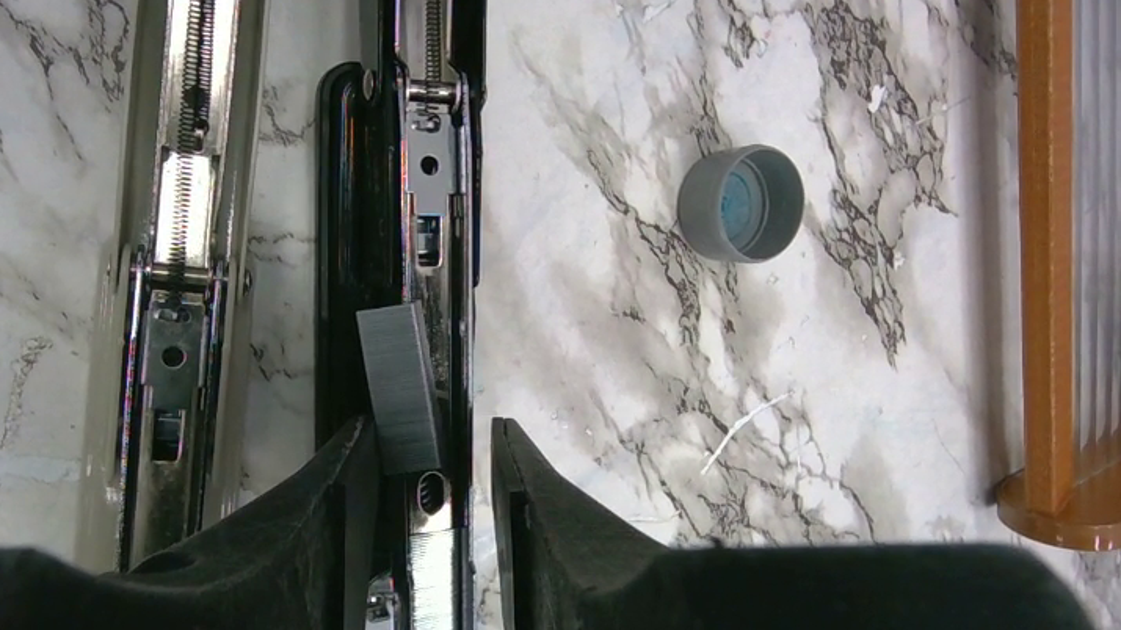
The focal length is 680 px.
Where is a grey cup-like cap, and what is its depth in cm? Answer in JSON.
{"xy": [742, 191], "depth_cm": 20.3}
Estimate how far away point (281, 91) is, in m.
0.155
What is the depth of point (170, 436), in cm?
13.3
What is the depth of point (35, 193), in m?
0.141
